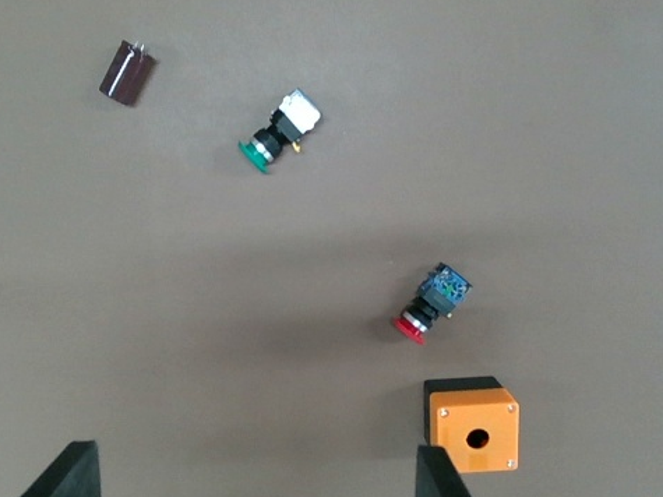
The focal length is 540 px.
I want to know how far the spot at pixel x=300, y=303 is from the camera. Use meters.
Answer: 0.550 m.
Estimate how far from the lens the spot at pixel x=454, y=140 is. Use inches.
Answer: 20.8 in.
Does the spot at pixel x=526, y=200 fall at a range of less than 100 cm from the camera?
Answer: Yes.
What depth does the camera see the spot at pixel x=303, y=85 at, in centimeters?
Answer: 51.3 cm.
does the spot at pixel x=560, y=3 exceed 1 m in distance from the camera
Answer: No.
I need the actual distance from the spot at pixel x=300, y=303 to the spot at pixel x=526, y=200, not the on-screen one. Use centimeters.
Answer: 24.5 cm.
